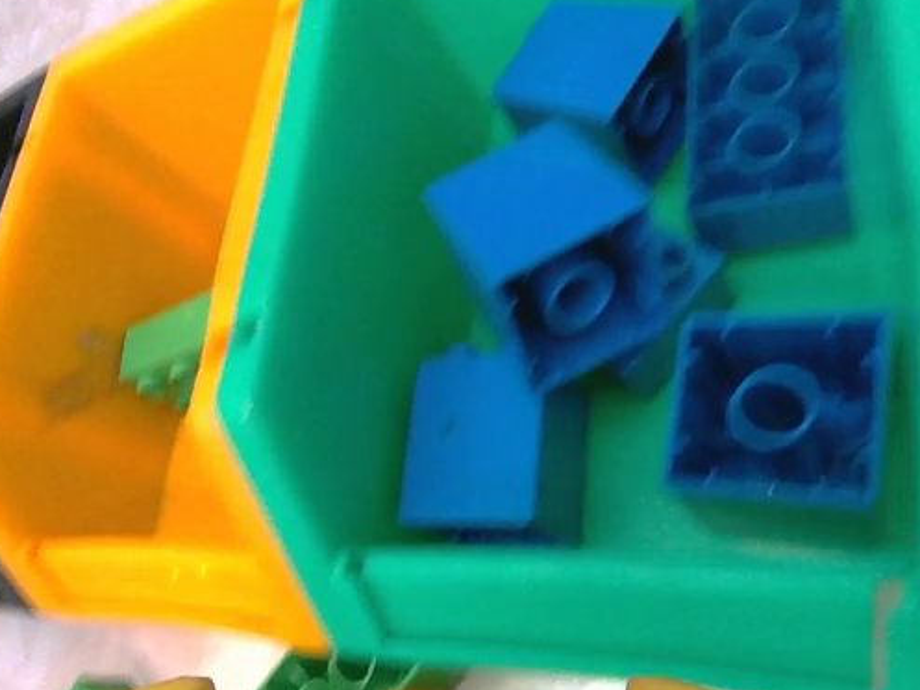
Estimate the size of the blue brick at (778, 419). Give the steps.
Actual span ≈ 3.1 cm
Endpoints: (771, 501), (788, 318)
Span in the image = √((788 - 771)² + (501 - 318)²) = 184 px
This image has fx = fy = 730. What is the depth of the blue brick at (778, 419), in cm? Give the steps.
Depth = focal length × actual span / span in the image = 730 × 3.1 / 184 = 12.3 cm
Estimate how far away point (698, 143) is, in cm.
16.4
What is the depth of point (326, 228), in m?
0.15
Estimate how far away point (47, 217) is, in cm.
23.0
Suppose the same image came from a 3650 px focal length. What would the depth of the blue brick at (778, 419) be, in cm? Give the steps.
Depth = focal length × actual span / span in the image = 3650 × 3.1 / 184 = 61.5 cm
